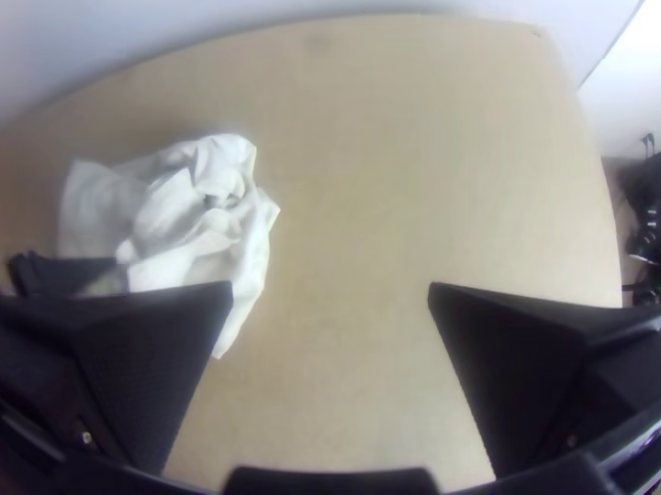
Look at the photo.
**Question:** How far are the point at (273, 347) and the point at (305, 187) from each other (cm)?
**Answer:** Close to 14.8 centimeters.

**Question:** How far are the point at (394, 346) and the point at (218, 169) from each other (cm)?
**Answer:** Close to 20.6 centimeters.

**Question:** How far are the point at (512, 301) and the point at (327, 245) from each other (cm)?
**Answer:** Close to 21.3 centimeters.

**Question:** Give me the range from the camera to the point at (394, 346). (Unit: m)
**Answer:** The camera is 0.254 meters from the point at (394, 346).

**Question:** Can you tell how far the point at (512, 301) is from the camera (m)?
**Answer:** Looks like 0.067 meters.

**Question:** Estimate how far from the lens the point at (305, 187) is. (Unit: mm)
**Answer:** Roughly 283 millimeters.

